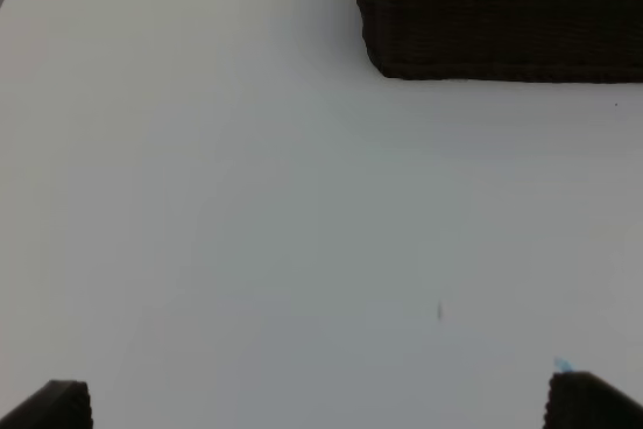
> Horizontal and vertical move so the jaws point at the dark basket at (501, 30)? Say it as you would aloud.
right by fourteen centimetres, up by one centimetre
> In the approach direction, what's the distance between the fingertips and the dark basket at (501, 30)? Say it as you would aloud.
thirty-nine centimetres
